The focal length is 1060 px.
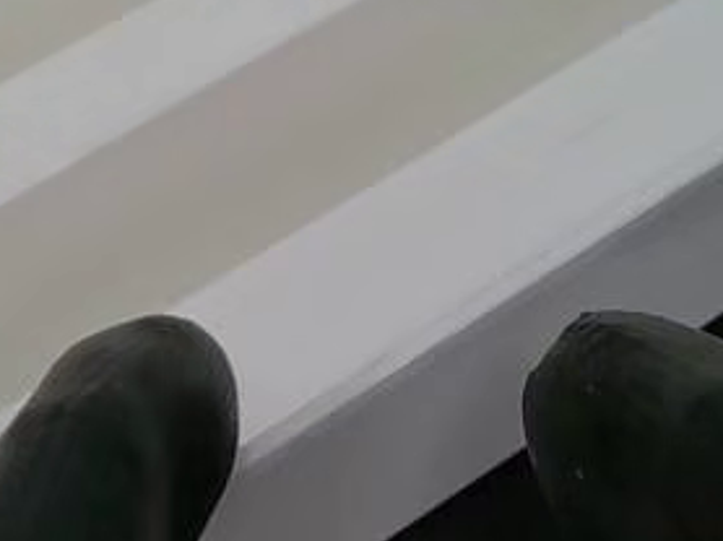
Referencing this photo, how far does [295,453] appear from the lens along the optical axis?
115 millimetres

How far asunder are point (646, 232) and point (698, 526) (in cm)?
5.2

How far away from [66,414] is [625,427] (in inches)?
1.64

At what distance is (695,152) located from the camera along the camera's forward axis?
123 millimetres

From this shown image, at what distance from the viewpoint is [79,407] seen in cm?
7.8

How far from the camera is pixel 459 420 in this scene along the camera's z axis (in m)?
0.120

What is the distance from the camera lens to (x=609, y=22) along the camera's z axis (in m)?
0.147

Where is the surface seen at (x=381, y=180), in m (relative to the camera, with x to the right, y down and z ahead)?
(0.002, -0.011, 0.138)

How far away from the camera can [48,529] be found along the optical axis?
6.4 centimetres

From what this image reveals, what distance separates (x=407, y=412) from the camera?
116 mm

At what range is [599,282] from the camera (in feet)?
0.364

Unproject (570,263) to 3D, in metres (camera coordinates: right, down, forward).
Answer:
(0.021, 0.000, 0.107)

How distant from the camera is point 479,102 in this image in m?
0.144

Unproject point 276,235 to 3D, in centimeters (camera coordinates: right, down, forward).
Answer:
(-1.1, -0.4, 13.4)
